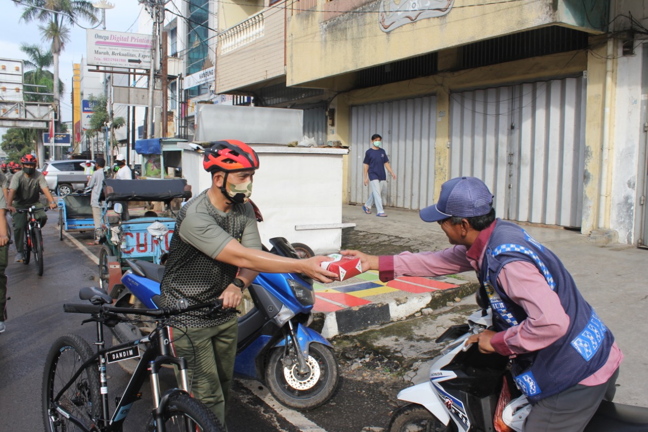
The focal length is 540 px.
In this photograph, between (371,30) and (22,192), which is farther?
(371,30)

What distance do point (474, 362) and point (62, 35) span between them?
53535 mm

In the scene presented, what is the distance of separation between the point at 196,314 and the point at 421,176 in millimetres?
10038

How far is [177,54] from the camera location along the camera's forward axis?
3018 centimetres

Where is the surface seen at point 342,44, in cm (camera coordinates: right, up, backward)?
(40, 377, -1185)

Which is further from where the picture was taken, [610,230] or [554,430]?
[610,230]

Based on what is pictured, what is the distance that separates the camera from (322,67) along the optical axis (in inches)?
495

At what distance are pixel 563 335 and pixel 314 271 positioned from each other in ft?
3.63

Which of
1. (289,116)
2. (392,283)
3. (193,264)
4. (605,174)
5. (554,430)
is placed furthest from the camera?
(289,116)

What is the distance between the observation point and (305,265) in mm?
2588

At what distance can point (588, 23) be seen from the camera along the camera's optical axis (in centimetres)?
760

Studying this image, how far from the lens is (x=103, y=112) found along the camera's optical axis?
45018mm

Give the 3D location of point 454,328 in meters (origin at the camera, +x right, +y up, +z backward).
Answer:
(0.67, -0.58, -2.76)

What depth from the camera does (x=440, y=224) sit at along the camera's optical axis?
101 inches

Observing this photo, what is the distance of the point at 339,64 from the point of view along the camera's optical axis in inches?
473

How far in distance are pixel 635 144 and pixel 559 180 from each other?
62.7 inches

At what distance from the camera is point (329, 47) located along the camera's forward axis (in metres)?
12.3

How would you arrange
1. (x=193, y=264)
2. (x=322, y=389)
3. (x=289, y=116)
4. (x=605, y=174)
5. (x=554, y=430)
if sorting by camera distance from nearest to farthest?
(x=554, y=430), (x=193, y=264), (x=322, y=389), (x=605, y=174), (x=289, y=116)

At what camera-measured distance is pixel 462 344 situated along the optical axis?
2505mm

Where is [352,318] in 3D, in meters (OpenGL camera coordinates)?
(0.28, -1.02, -5.35)

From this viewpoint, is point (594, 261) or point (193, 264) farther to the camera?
point (594, 261)

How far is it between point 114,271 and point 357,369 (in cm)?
332

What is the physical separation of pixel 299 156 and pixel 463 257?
5.68m
